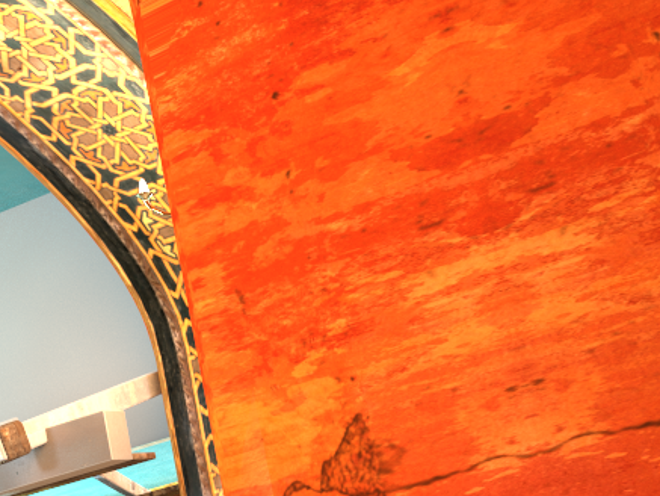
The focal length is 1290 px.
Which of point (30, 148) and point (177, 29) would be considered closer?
point (177, 29)

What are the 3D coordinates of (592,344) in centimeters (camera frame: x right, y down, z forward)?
(38, 14, 184)

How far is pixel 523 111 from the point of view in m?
1.95

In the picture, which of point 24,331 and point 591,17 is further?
point 24,331

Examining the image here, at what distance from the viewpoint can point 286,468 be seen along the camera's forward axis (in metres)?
2.07

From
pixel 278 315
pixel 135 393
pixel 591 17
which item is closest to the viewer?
pixel 591 17

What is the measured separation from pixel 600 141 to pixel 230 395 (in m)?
0.73

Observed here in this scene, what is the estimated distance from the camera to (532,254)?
1.91m

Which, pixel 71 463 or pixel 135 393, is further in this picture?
pixel 135 393

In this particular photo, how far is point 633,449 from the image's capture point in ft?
5.88

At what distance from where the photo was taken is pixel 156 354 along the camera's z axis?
7632 millimetres

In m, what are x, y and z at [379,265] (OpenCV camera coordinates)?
(0.08, 0.03, 2.03)

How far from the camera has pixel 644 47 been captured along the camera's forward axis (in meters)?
1.87

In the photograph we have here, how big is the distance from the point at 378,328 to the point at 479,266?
0.63 ft

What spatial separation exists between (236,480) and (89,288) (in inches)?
265

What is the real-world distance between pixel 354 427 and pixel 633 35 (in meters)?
0.72

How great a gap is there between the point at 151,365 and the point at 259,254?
6.35m

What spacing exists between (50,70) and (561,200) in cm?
507

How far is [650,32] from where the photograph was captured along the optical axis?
1.86 meters

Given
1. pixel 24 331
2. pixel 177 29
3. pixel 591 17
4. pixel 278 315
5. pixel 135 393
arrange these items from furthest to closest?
pixel 24 331, pixel 135 393, pixel 177 29, pixel 278 315, pixel 591 17

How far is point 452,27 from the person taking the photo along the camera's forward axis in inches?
79.7

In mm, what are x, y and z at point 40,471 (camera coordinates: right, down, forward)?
(-1477, 1161, 6767)

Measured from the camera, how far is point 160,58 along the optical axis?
2298mm
